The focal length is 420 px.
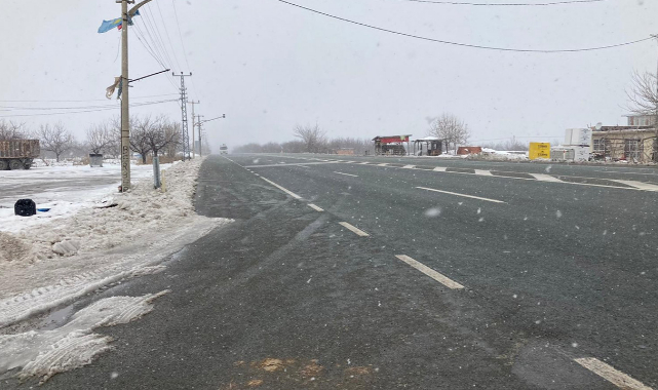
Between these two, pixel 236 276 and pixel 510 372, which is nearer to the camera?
pixel 510 372

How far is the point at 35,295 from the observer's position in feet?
13.3

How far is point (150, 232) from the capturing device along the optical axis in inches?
286

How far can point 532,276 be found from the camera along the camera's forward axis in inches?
157

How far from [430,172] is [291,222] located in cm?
1111

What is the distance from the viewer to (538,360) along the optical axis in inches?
96.9

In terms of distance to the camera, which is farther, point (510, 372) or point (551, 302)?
point (551, 302)

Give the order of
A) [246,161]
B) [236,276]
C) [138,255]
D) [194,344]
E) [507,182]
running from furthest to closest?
1. [246,161]
2. [507,182]
3. [138,255]
4. [236,276]
5. [194,344]

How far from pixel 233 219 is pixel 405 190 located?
5.19 m

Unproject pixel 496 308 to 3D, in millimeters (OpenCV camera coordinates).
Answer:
(1304, 884, 3240)

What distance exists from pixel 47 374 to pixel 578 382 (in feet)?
10.0

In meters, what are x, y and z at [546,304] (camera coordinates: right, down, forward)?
(1.72, 0.87, 3.29)

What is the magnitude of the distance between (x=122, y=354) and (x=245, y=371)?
905 mm

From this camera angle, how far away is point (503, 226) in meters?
6.37

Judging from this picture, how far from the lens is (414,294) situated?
11.9ft

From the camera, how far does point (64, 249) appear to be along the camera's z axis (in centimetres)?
577

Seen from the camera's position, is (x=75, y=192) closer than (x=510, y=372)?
No

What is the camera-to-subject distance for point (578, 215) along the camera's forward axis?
7.02m

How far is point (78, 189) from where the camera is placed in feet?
52.3

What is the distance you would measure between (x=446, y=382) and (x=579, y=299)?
5.83 feet

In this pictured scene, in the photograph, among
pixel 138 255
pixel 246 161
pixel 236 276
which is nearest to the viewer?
pixel 236 276

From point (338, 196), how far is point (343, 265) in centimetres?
651

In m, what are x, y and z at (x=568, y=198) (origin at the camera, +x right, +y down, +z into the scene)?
(5.15, 0.08, 8.96)
